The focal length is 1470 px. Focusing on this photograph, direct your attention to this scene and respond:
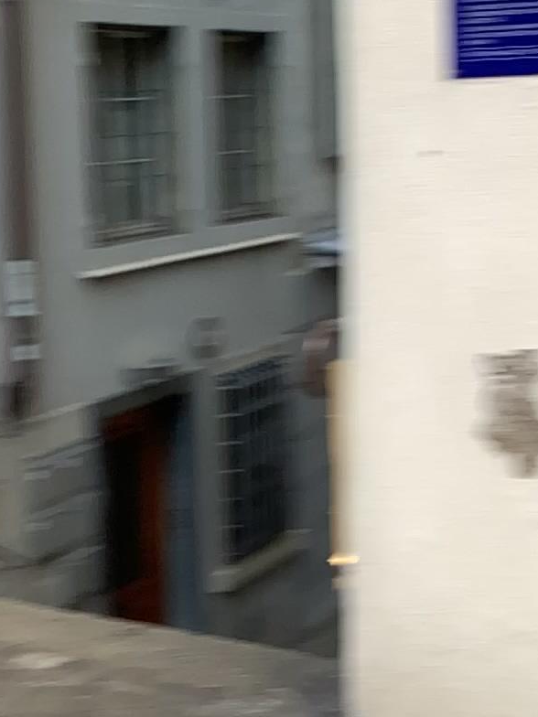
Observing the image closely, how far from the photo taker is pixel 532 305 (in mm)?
2507

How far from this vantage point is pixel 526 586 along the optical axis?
8.45 ft

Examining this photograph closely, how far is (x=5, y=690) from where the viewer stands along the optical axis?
132 inches

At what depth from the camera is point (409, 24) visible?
8.20ft

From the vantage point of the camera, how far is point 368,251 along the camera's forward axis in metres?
2.61

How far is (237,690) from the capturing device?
10.9 feet

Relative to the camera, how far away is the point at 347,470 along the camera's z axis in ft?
8.87

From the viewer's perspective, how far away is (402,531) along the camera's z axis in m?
2.65
